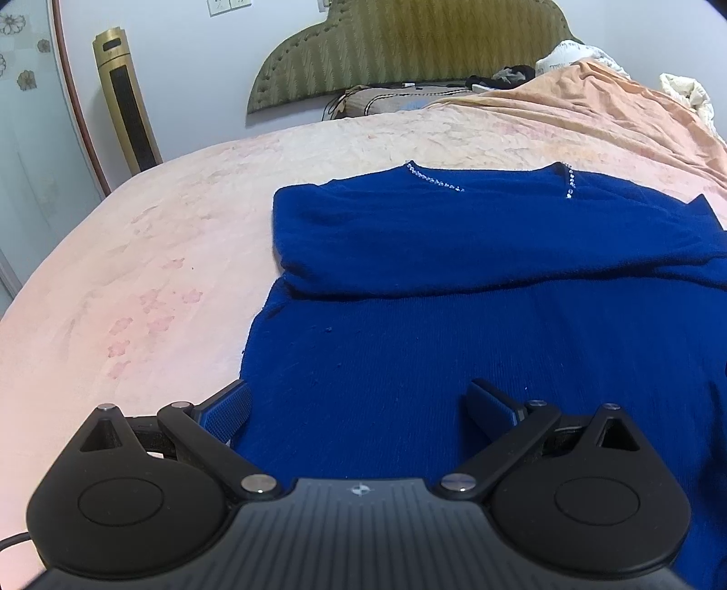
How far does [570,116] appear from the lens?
1.571ft

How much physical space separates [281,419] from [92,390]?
0.151 m

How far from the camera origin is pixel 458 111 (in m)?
0.598

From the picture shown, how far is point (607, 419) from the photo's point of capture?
7.7cm

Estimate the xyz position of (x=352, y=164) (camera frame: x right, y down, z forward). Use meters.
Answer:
(-0.010, -0.174, 0.406)

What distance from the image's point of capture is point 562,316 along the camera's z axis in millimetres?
177

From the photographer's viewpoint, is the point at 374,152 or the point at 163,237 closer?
the point at 163,237

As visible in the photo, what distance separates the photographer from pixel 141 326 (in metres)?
0.222

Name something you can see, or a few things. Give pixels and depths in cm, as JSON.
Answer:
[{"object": "gold tower fan", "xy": [127, 105], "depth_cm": 83.0}, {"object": "pale pink floral blanket", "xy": [136, 282], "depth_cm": 27.0}]

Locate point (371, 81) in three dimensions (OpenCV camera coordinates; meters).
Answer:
(0.052, -0.951, 1.245)

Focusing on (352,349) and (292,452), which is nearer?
(292,452)

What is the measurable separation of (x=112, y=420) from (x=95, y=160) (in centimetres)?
159.9

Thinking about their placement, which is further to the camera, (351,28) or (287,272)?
(351,28)

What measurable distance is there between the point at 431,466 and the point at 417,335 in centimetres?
7.5

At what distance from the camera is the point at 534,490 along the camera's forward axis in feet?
0.175

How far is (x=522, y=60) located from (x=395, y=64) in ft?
2.418

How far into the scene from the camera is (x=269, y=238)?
0.954ft

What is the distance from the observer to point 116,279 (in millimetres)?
281
